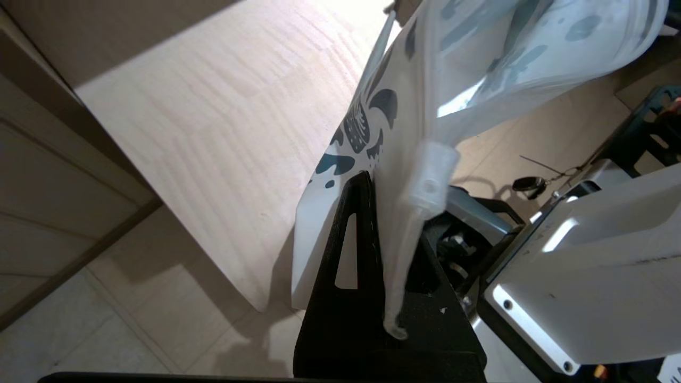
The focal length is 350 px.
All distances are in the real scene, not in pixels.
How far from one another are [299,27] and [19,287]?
0.902 meters

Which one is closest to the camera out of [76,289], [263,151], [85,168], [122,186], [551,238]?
[263,151]

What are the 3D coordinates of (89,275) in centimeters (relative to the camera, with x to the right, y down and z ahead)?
(-66.3, 20.9, 91.3)

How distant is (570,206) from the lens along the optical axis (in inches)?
17.58

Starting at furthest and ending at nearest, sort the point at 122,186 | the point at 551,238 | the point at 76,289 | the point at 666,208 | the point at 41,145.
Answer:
the point at 76,289, the point at 122,186, the point at 41,145, the point at 551,238, the point at 666,208

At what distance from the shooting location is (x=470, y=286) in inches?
19.99

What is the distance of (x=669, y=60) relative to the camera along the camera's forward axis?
3.962ft

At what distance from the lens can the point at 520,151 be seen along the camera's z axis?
128.5cm

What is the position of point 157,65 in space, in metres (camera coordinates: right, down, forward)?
(-0.140, -0.102, 0.265)

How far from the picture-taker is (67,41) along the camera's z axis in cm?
25.6

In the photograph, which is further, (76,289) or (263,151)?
(76,289)

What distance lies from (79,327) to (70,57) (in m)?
0.904

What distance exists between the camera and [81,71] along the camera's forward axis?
252mm

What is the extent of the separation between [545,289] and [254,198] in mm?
315

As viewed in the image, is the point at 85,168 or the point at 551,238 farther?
the point at 85,168

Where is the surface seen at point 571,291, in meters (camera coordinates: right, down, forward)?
(0.227, 0.092, 0.332)

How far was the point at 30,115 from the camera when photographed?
461 millimetres

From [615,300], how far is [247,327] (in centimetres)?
87.2

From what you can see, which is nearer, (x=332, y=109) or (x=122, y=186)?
(x=332, y=109)

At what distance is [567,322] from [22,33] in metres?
0.551

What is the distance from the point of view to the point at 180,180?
0.245 meters

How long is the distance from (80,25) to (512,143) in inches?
52.54

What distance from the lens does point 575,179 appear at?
50.8cm
